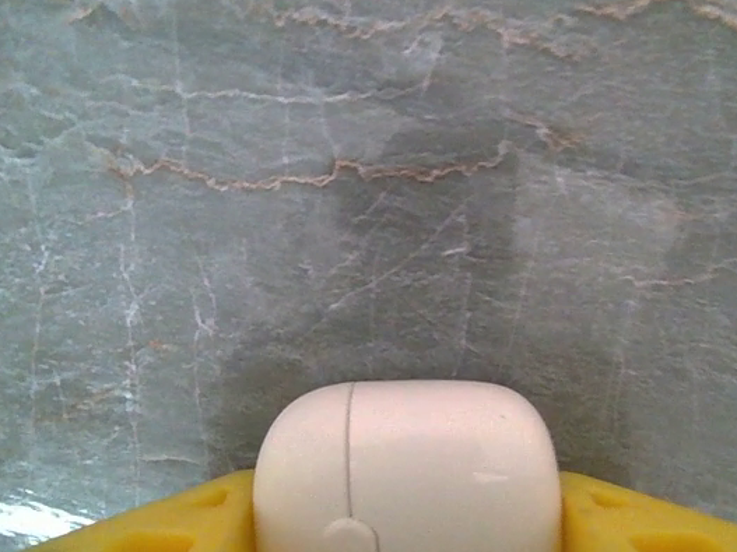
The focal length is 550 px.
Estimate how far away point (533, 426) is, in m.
0.080
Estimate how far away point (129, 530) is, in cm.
7.1
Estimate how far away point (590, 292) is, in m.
0.088
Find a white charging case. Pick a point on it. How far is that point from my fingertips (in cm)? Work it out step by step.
Where the fingertips would meet: pixel (413, 498), depth: about 9.3 cm
White charging case: pixel (407, 496), depth: about 7.4 cm
Forward = object depth - fingertip depth = 7.4 - 9.3 = -1.9 cm
Right of the fingertips: about -0.1 cm
Down from the fingertips: about -0.8 cm
Distance = sqrt(forward^2 + right^2 + down^2) = sqrt((-1.9)^2 + (-0.1)^2 + (-0.8)^2) = 2.1 cm
